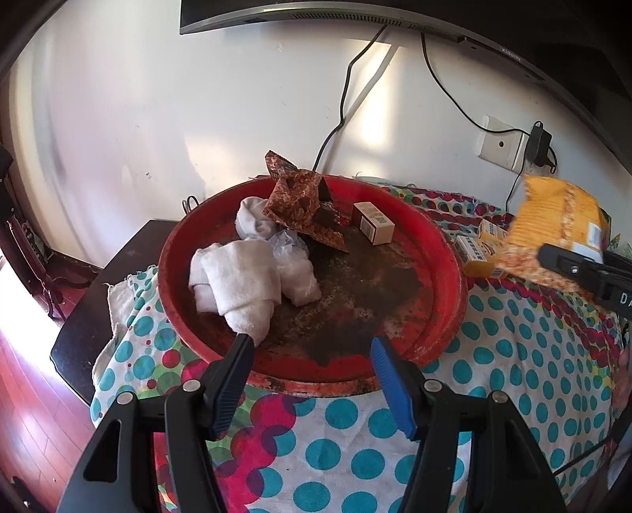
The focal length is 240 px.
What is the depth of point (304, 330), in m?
0.207
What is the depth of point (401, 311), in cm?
22.6
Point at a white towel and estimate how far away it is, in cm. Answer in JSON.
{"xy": [242, 273], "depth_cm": 16.8}
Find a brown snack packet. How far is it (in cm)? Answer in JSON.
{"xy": [295, 203], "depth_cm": 22.8}
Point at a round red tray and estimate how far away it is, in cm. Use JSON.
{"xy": [402, 289], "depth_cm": 24.7}
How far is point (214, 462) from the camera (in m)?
0.120
